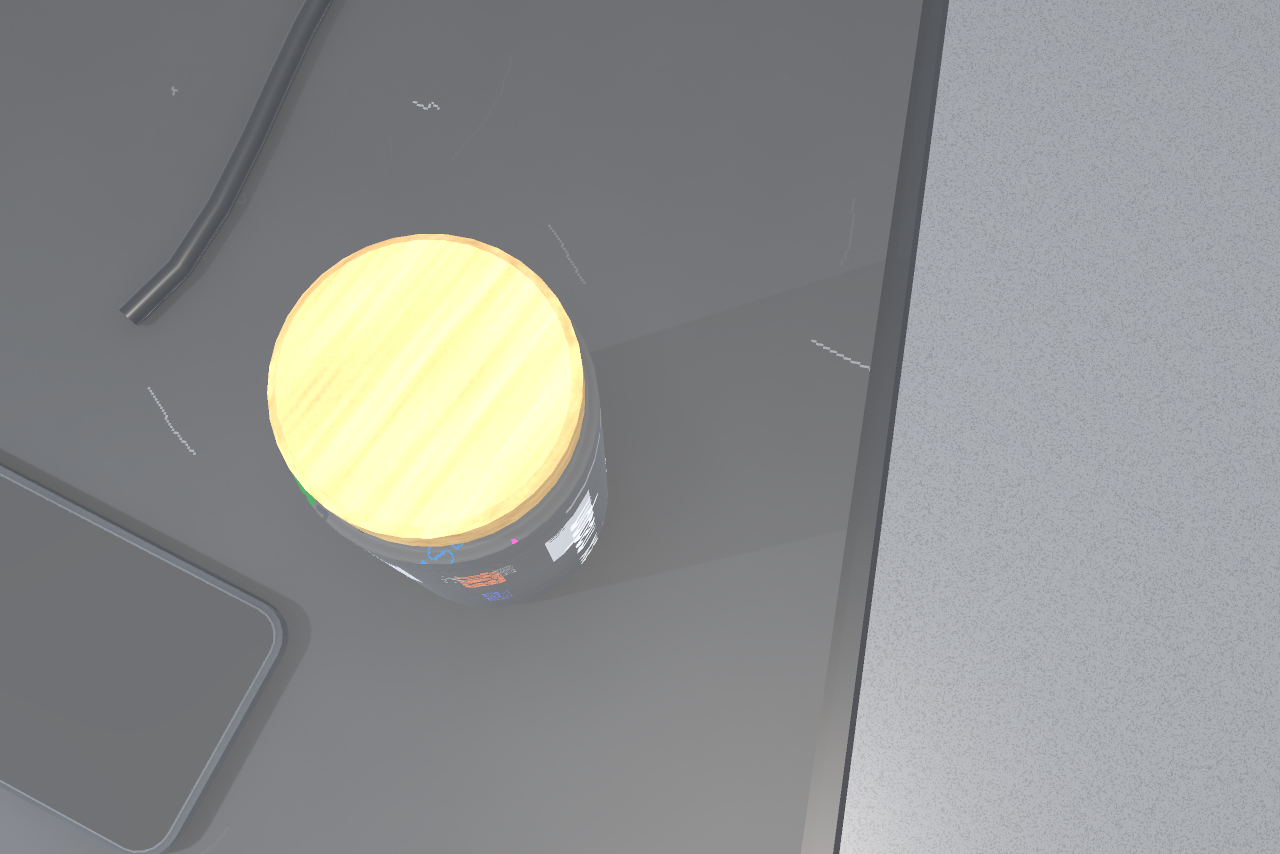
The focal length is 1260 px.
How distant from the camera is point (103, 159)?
0.37 m

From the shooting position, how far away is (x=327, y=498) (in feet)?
0.73

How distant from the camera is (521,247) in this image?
1.202 ft

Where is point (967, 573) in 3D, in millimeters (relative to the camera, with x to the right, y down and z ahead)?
(262, 117, 1005)

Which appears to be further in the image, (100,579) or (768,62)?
(768,62)

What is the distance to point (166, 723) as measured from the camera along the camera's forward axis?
327mm

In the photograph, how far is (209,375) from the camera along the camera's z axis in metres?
0.36

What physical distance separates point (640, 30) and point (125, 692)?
0.785 ft

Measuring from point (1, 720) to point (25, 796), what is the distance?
0.82 inches

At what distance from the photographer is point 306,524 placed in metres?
0.35

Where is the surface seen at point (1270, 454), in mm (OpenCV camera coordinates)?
(516, 23, 1028)

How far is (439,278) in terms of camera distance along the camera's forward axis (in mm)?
233

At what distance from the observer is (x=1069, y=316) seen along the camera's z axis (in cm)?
105.4

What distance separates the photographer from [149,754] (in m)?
0.33

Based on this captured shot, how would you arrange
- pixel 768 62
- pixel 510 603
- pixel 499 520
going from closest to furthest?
pixel 499 520, pixel 510 603, pixel 768 62

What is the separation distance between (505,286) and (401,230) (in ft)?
0.48

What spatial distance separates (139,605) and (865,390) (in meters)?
0.21

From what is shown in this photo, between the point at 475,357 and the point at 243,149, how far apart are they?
174 mm

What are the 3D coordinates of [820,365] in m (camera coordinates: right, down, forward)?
(0.052, -0.018, 0.359)

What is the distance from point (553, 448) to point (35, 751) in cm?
19.1

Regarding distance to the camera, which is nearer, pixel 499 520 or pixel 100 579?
pixel 499 520

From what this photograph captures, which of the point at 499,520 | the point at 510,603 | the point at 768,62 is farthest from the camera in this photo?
the point at 768,62

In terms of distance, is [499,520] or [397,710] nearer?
[499,520]
